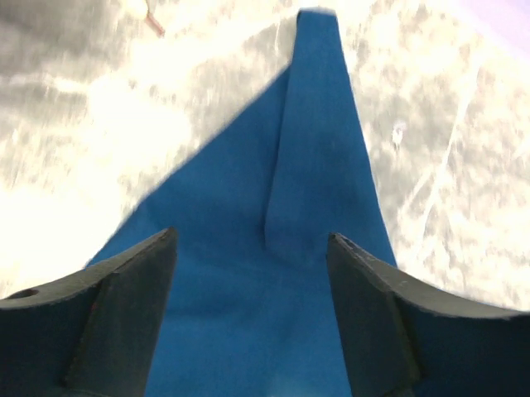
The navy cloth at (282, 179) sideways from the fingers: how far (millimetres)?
18 to the right

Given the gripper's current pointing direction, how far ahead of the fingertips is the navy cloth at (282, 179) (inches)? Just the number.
2.7

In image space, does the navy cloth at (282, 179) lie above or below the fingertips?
above

